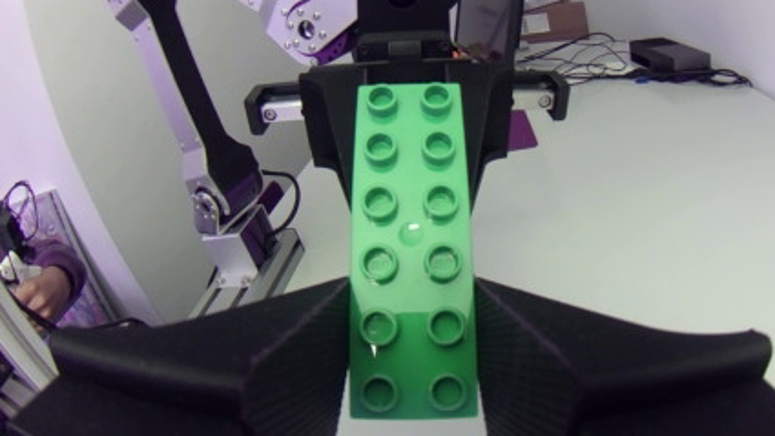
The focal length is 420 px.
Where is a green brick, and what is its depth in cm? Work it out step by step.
Pixel: (411, 274)
Edges: (352, 251), (469, 251)
Apparent size = 469 - 352 = 117 px
True size ≈ 3.0 cm
Distance = focal length × true size / apparent size = 420 × 3.0 / 117 = 10.8 cm
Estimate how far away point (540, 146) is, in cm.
66.0
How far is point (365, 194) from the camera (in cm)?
10.9
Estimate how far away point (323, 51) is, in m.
0.28
